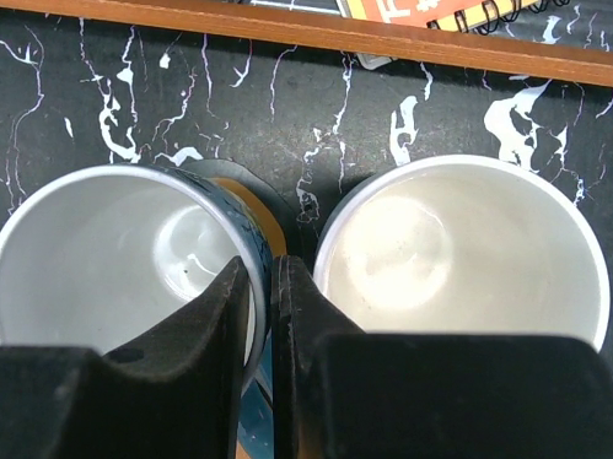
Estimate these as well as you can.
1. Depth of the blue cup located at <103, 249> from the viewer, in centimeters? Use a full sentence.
Relative to the camera, the blue cup located at <103, 249> sits at a depth of 17.2 centimeters.
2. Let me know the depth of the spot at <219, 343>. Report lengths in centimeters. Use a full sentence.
The camera sees the spot at <219, 343> at a depth of 8.2 centimeters.
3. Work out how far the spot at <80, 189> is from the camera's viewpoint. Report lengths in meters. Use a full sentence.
Looking through the camera, the spot at <80, 189> is about 0.136 meters away.
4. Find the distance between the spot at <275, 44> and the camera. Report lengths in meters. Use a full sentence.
From where the picture was taken, the spot at <275, 44> is about 0.232 meters away.
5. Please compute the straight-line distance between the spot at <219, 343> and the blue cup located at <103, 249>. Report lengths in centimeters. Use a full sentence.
From the spot at <219, 343> to the blue cup located at <103, 249> it is 10.8 centimeters.
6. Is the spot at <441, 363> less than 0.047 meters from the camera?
yes
